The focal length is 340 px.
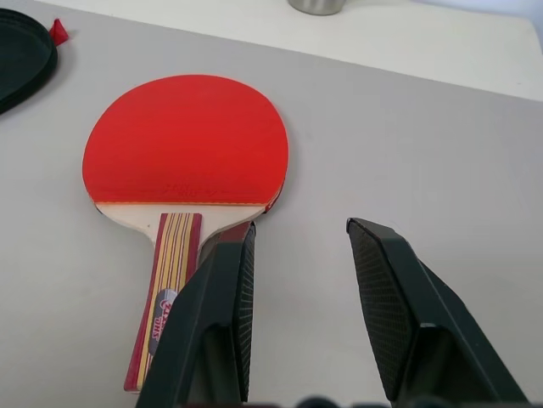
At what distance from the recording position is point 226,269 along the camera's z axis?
7.1 centimetres

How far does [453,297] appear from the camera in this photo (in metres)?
0.066

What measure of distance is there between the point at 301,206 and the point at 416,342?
7.53 inches

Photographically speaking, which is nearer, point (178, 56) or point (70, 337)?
point (70, 337)

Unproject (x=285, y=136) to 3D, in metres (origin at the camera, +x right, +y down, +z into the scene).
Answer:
(0.014, -0.055, 0.276)

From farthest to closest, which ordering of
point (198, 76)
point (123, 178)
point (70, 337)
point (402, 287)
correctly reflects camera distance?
point (198, 76) > point (123, 178) > point (70, 337) > point (402, 287)

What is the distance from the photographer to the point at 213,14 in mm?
406

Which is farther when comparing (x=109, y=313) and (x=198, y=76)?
(x=198, y=76)

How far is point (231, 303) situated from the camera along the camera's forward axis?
0.208 ft

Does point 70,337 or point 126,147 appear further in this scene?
point 126,147

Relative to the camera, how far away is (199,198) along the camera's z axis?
23.3cm

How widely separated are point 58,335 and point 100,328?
0.022 meters

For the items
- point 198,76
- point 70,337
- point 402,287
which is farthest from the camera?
point 198,76

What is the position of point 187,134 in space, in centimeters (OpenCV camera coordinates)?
(-6.4, -5.5, 26.9)

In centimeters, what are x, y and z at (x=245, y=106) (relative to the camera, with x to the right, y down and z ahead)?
(-1.9, -8.5, 29.5)

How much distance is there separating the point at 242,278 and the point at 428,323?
0.036m

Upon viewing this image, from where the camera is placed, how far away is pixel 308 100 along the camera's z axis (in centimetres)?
32.5

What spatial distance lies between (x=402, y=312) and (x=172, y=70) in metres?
0.330

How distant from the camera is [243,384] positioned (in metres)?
0.069

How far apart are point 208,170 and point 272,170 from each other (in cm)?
4.8

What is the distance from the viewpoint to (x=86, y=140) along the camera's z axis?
0.883 feet

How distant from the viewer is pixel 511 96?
1.191 ft

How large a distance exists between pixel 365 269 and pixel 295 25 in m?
0.394
